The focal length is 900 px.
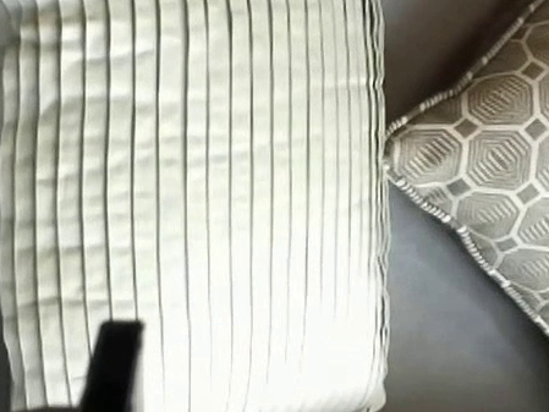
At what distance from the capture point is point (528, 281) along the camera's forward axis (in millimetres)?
689

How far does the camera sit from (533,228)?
0.652m

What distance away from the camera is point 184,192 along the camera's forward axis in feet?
1.593

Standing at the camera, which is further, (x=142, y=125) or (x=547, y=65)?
(x=547, y=65)

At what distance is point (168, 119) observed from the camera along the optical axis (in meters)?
0.484

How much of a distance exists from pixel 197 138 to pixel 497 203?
0.812 feet

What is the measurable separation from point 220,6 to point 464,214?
0.246 metres

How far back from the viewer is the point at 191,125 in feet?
1.602

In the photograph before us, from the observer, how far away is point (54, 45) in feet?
1.585

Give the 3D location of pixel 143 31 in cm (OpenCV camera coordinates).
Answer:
(-7.0, -9.3, 48.1)

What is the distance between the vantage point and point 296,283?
1.694 ft

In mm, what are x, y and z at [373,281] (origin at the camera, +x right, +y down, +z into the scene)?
(62, 49, 573)

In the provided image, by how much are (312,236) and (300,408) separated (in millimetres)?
103

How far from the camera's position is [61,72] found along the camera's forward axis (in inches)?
18.96

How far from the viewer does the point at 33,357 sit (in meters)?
0.471

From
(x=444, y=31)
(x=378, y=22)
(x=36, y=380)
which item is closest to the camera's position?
(x=36, y=380)

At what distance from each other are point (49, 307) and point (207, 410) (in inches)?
4.09

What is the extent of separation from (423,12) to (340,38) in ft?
0.753

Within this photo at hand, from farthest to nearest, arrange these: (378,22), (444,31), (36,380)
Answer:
(444,31)
(378,22)
(36,380)

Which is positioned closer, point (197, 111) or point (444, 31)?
point (197, 111)

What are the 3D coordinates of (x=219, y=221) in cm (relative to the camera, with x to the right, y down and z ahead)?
(-3.1, 0.9, 49.2)

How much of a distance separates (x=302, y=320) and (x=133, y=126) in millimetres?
148

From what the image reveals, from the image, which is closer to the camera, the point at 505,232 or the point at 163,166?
the point at 163,166
